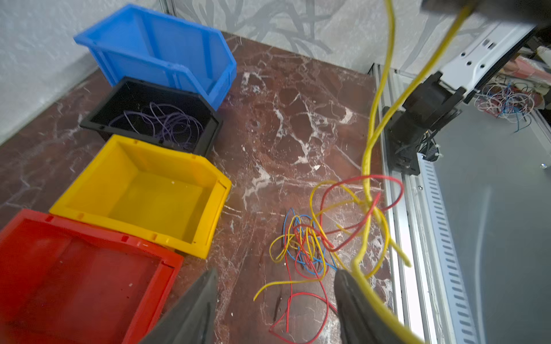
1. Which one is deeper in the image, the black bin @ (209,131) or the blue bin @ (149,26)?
blue bin
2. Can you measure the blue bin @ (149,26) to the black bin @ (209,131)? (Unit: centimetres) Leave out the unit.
29.1
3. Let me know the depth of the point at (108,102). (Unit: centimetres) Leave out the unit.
32.0
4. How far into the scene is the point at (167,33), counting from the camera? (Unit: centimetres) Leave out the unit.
44.2
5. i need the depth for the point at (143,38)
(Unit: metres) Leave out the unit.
0.452
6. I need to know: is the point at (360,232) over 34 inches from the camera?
No.
